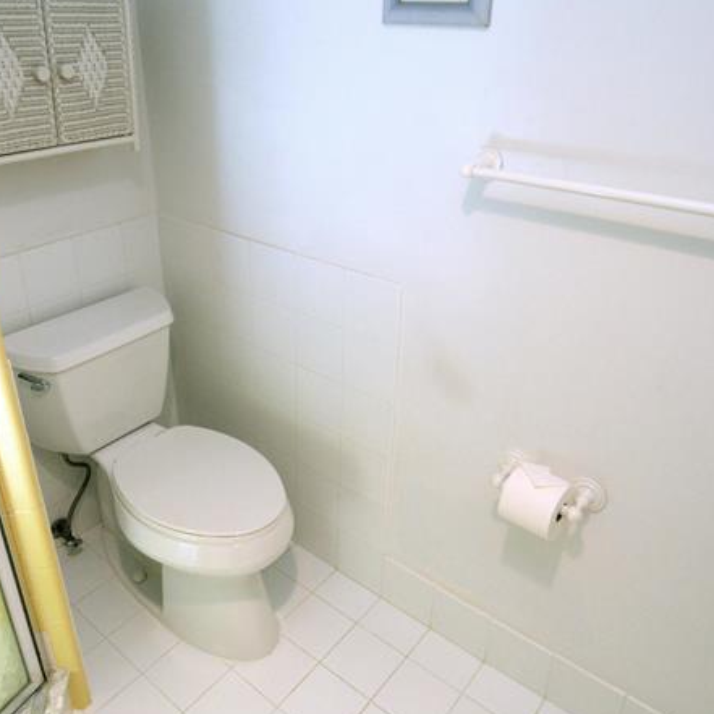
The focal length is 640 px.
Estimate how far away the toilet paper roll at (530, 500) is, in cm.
127.4
